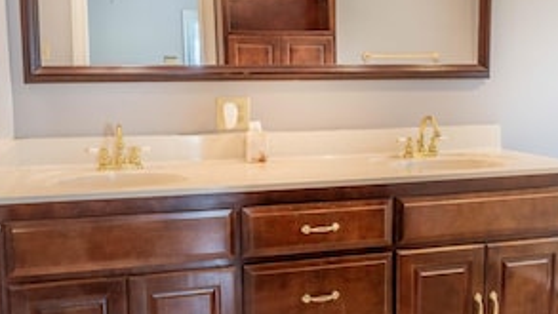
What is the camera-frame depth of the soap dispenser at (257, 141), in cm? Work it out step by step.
Edge pixels: (256, 120), (256, 163)
Actual size across the view: about 14.7 cm
Size in pixels = 163 - 120 = 43 px
Focal length: about 640 px
Distance from the camera = focal length * actual size / size in pixels = 640 * 14.7 / 43 = 218.8 cm
